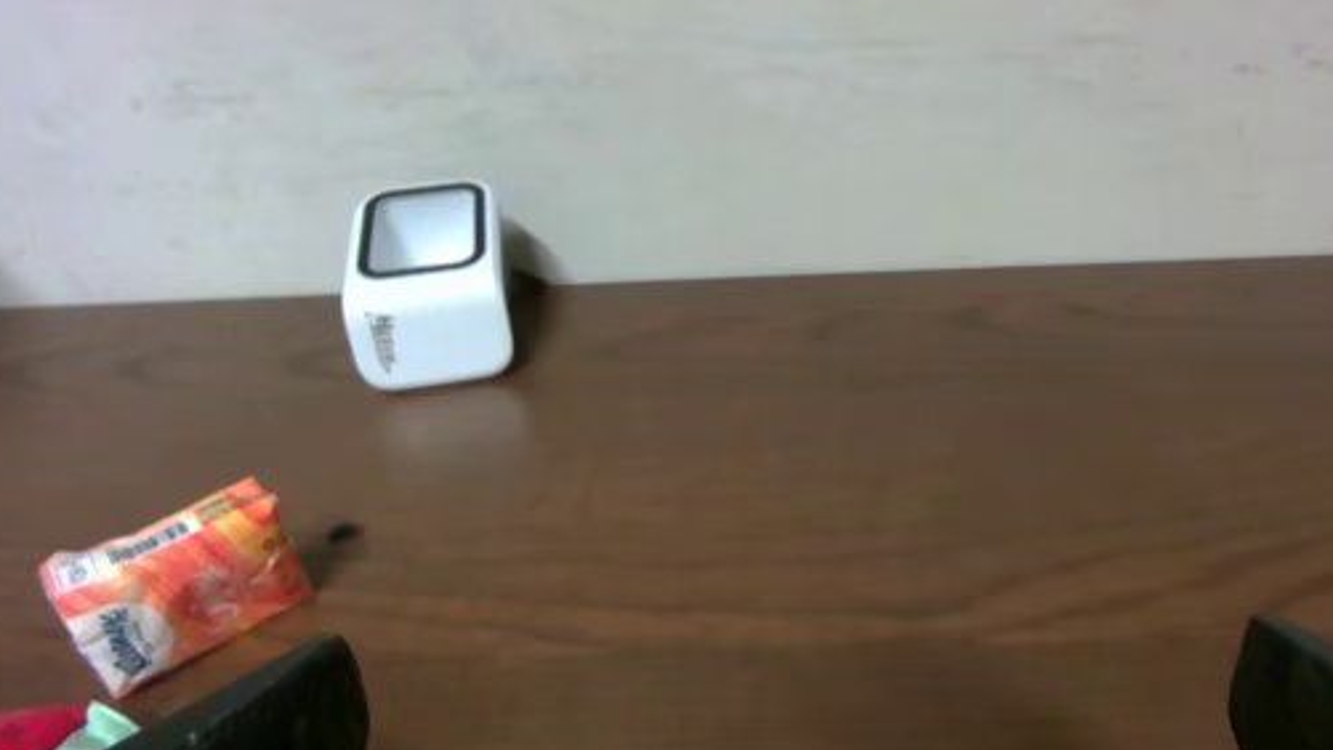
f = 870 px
How much jaw opening does the white barcode scanner require?
A: 17.3 centimetres
B: 8.7 centimetres
B
Along the viewing direction, how far away is the white barcode scanner?
A: 33.8 centimetres
B: 47.6 centimetres
B
